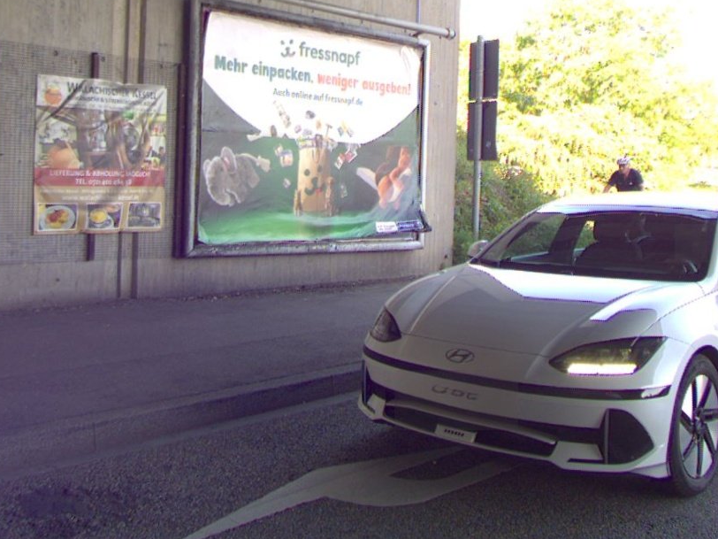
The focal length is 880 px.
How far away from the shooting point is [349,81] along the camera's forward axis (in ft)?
35.5

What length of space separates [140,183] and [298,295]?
83.6 inches

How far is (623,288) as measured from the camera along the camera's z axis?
4917 mm

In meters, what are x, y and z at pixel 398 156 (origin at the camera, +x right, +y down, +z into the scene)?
(0.50, -1.42, 11.49)

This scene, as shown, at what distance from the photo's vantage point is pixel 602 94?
57.4 metres

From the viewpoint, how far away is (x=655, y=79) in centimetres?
6015

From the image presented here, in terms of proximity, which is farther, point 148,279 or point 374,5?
point 374,5

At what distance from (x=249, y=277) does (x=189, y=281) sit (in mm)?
830

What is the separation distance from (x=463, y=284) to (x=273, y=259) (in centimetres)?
523

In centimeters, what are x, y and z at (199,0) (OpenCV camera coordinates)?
(-170, -274, 901)

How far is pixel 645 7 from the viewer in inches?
2469

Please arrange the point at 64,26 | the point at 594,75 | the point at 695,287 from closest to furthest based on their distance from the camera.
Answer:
the point at 695,287
the point at 64,26
the point at 594,75

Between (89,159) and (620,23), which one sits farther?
(620,23)

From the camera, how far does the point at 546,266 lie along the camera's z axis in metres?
5.51

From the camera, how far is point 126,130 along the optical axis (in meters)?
8.71

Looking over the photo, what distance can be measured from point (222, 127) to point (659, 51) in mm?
51817

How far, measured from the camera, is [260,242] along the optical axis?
9.99 metres

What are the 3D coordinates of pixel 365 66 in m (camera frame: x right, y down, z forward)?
(0.07, -2.46, 10.97)

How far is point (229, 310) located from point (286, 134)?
8.09 feet

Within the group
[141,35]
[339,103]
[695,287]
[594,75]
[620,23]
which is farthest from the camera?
[620,23]

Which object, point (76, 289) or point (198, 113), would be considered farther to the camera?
point (198, 113)

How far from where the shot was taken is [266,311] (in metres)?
8.62

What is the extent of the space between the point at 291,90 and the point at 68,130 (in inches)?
113
